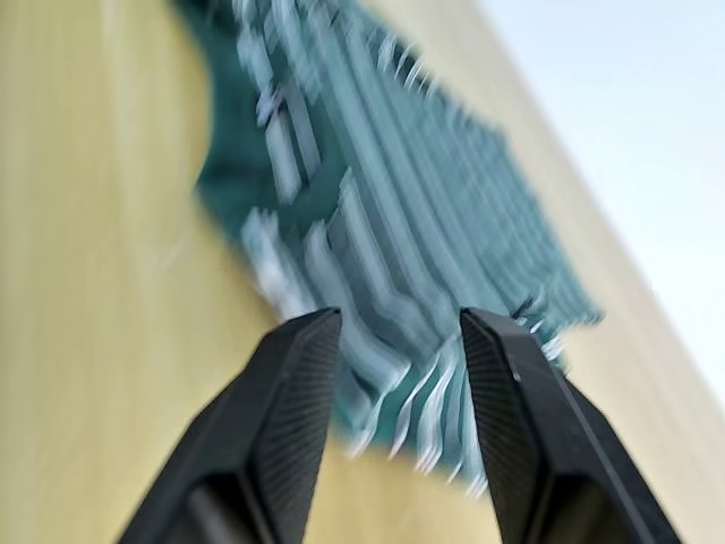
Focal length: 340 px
From this vantage point, how far off is the surface at (663, 280) in metres?
approx. 0.537 metres
Checking: how far is the surface at (297, 345) from my camera right now in metres?
approx. 0.071 metres
Say the depth of the surface at (304, 336). [metres]
approx. 0.074 metres
